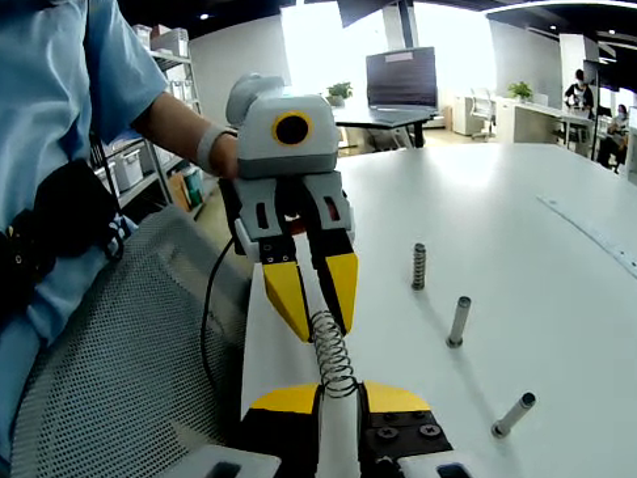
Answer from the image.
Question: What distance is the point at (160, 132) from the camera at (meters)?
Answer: 0.307 m.

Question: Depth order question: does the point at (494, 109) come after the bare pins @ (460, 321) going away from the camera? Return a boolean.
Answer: True

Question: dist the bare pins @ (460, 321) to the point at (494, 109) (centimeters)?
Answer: 432.7 cm.

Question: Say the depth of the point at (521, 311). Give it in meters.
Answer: 0.245 m.

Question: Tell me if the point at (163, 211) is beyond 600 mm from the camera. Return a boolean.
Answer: False

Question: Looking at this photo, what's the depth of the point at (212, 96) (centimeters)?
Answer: 372.5 cm.

